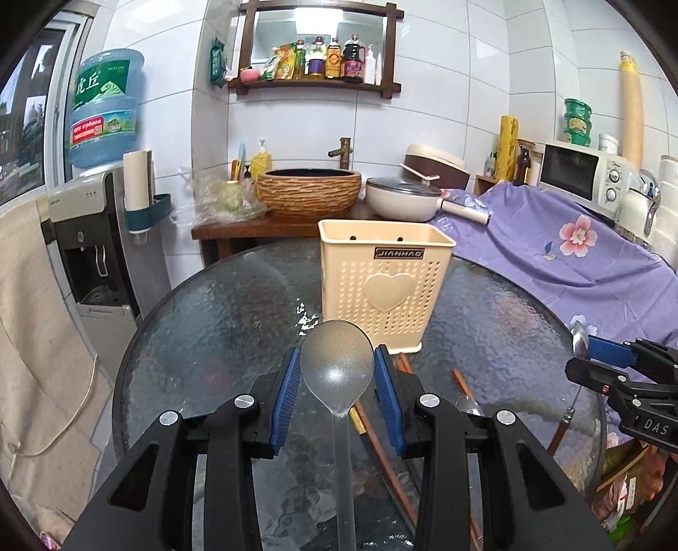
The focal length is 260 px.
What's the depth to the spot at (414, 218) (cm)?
84 cm
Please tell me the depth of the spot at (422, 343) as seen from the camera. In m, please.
0.35 m
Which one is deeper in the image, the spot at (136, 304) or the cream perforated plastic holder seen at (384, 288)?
the spot at (136, 304)
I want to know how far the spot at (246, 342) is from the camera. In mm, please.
333 mm
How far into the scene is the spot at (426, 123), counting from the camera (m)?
1.05 m
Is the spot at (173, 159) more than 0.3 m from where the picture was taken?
yep
